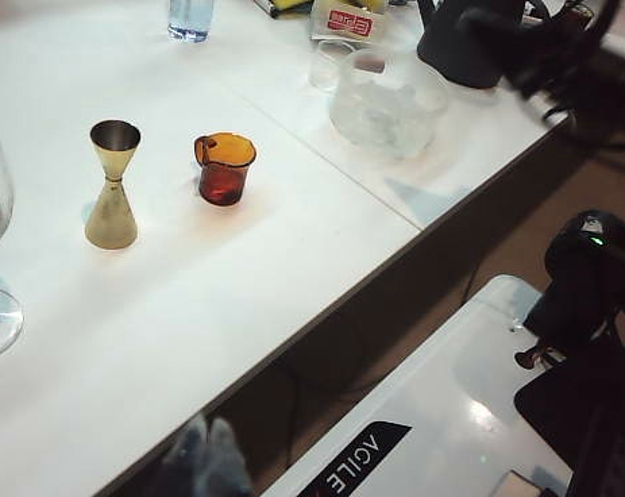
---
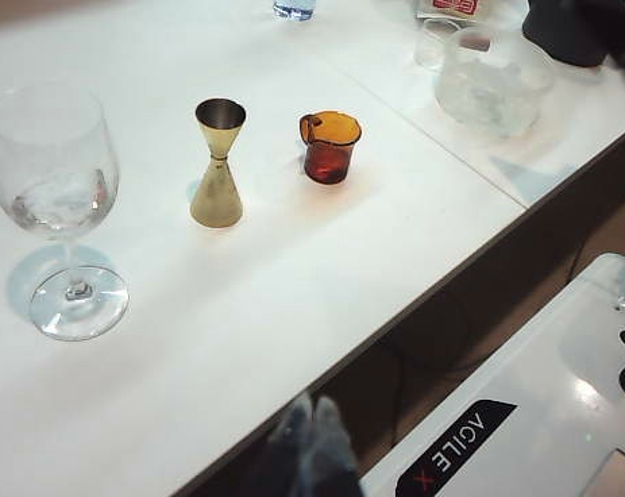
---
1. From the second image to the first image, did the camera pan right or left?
Right
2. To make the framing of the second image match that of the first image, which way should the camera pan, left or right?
Right
